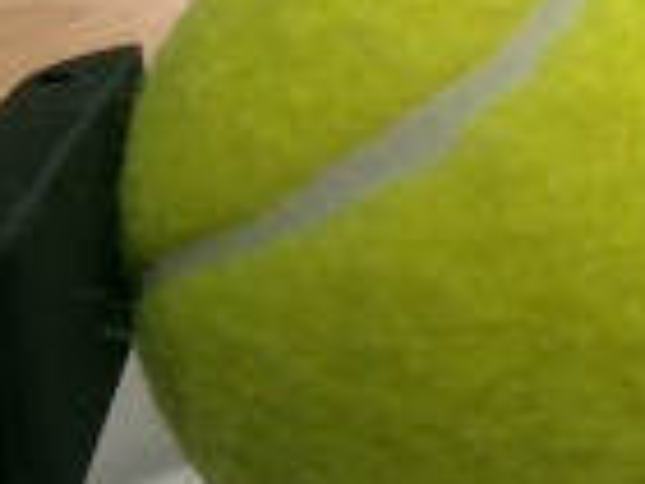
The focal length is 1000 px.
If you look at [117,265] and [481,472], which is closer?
[481,472]

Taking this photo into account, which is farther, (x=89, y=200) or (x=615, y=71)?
(x=89, y=200)

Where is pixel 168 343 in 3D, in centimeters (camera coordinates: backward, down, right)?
(-8.9, 0.9, -1.3)

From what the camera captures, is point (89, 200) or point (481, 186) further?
point (89, 200)

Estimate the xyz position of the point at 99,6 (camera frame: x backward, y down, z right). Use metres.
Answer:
(-0.384, -0.089, -0.083)

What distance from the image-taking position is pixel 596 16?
7.3cm

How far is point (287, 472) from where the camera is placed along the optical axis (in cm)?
8.4

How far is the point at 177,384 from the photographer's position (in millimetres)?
90

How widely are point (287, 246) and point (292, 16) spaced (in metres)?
0.019

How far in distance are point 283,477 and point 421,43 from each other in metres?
0.037

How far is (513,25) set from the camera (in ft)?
0.240

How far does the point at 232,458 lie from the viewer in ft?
0.287

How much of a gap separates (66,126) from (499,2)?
0.042 metres

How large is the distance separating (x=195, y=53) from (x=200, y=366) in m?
0.027

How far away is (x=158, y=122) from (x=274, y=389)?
2.7cm

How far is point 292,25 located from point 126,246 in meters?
0.029

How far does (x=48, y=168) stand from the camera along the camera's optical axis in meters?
0.087

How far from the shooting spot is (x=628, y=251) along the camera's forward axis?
71 millimetres

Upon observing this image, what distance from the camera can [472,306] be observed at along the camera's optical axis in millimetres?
73

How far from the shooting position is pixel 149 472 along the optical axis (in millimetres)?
260

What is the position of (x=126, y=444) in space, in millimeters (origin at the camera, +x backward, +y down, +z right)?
(-262, 51, -49)
